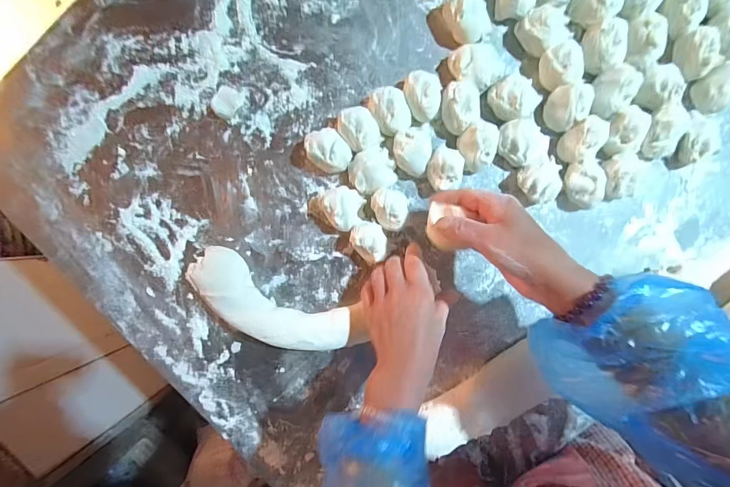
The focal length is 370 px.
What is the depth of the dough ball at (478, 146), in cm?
42.4
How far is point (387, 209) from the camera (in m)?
0.412
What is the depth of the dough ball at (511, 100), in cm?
41.7
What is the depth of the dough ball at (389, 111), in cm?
41.9
